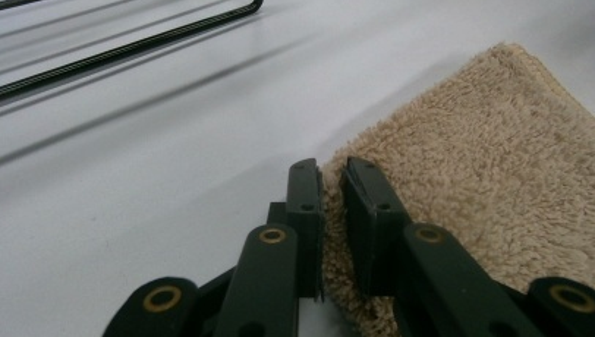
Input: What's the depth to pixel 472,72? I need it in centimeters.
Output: Approx. 11.5 centimeters.
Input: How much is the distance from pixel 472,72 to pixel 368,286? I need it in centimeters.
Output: Approx. 8.9 centimeters.
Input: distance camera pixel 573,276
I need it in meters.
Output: Approx. 0.085 meters.
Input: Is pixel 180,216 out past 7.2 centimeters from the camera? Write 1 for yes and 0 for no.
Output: 1
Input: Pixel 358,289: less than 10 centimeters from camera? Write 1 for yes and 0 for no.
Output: 1
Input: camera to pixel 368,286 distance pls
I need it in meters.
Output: Approx. 0.073 meters.
